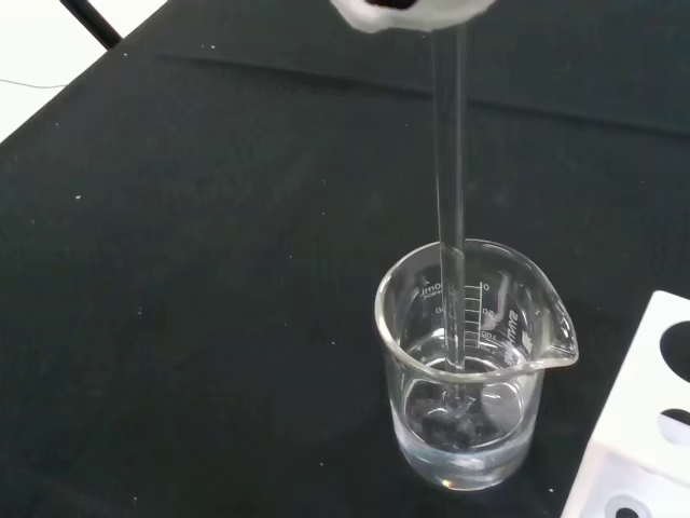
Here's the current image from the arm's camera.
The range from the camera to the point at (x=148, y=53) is 58.9 centimeters.
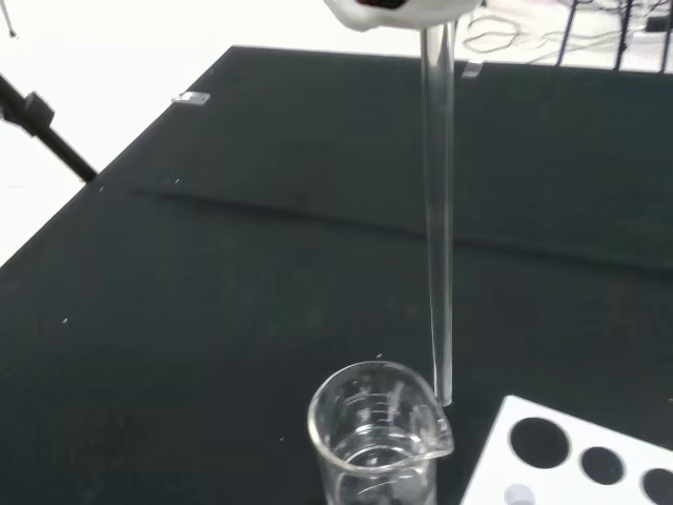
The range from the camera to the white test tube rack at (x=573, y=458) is 31.8 centimeters.
